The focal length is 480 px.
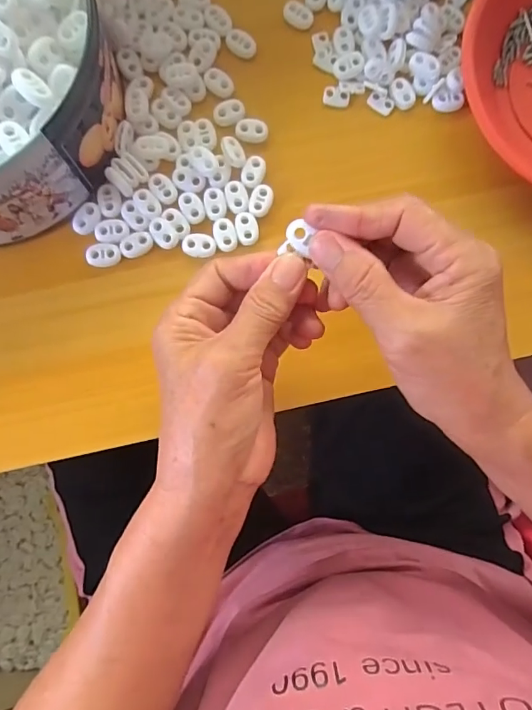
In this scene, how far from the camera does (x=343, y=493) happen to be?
0.434m

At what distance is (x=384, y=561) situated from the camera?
13.63 inches

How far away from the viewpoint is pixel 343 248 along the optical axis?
8.86 inches

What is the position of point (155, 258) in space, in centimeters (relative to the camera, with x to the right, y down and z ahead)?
(-7.5, -6.5, 32.3)

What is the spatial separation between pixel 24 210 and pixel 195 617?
254 mm

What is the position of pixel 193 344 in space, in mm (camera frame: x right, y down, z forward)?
(-35, -5, 233)

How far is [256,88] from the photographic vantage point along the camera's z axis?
337 mm

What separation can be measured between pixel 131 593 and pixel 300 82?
0.340m

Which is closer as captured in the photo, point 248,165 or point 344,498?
point 248,165

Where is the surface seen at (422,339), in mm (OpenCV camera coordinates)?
(69, -7, 211)

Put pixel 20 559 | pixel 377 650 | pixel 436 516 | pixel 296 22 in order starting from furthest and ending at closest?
pixel 20 559, pixel 436 516, pixel 296 22, pixel 377 650

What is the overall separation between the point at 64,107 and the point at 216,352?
0.533 ft

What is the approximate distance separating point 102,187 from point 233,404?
193mm

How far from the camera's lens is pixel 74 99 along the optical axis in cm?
26.1

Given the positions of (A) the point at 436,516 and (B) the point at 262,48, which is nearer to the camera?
(B) the point at 262,48

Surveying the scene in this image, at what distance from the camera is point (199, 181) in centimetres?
32.4

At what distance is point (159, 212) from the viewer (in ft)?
1.054

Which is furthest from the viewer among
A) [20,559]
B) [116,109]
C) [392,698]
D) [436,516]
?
[20,559]

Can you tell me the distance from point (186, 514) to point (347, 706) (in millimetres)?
106

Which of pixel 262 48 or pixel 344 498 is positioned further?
pixel 344 498

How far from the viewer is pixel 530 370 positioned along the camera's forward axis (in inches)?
18.10

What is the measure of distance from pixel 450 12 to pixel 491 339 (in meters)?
0.274

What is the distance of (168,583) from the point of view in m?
0.234
